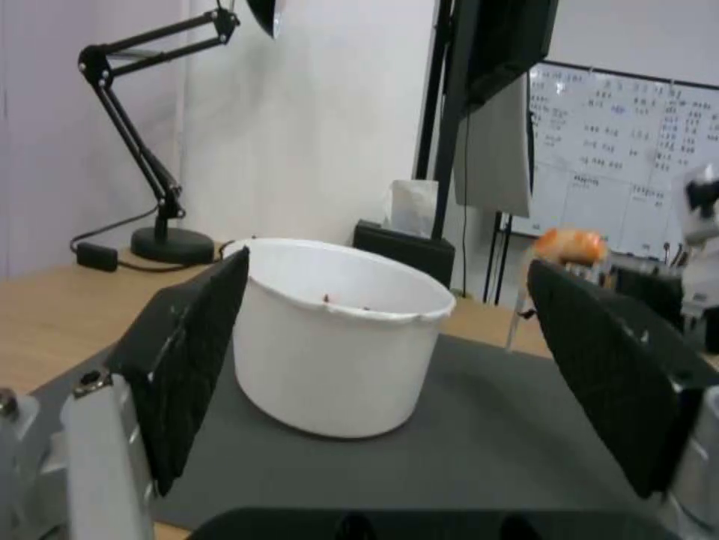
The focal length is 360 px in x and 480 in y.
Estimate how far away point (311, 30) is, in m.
0.797
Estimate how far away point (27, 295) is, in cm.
43.0
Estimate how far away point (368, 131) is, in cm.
81.5
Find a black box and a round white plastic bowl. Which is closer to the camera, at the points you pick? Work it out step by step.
Black box: pixel (428, 256), depth ≈ 71.5 cm
Round white plastic bowl: pixel (335, 332), depth ≈ 27.7 cm
Depths: 27.7 < 71.5
Answer: round white plastic bowl
